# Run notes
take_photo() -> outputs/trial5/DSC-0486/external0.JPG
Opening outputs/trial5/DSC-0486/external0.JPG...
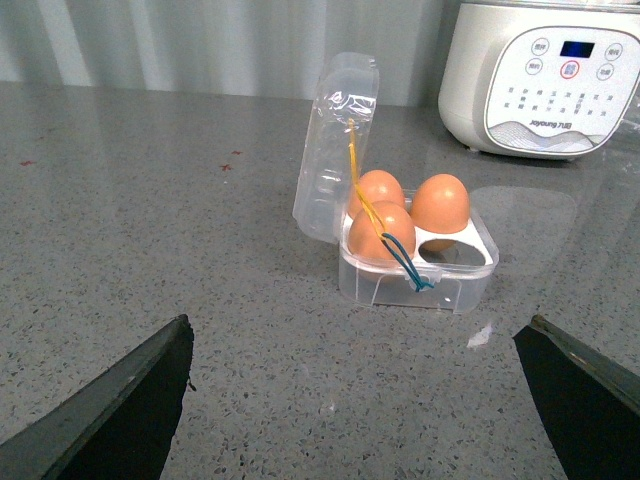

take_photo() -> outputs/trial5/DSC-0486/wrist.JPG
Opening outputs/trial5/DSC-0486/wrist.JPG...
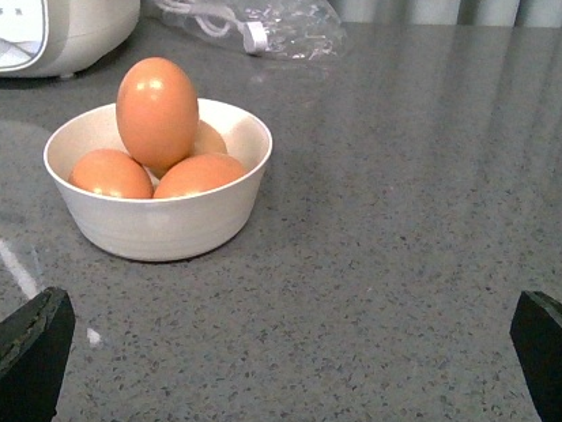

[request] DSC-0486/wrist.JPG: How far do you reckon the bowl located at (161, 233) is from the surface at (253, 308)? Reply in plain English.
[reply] The surface at (253, 308) lies at a distance from the bowl located at (161, 233) of about 5.5 cm.
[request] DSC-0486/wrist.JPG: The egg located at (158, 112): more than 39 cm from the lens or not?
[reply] no
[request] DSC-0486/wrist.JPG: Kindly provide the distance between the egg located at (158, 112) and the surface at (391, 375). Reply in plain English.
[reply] In the real scene, the egg located at (158, 112) and the surface at (391, 375) are separated by 15.7 cm, point to point.
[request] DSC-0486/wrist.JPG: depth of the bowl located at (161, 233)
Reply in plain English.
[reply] Judging by eye, the bowl located at (161, 233) is 25.0 cm from the camera.
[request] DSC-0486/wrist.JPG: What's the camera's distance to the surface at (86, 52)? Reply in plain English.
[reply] From the lens, the surface at (86, 52) is about 45.9 cm away.
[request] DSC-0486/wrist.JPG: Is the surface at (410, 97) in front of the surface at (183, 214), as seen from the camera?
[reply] no
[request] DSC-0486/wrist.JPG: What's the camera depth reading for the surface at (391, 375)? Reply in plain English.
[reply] The surface at (391, 375) sits 22.3 cm from the camera.
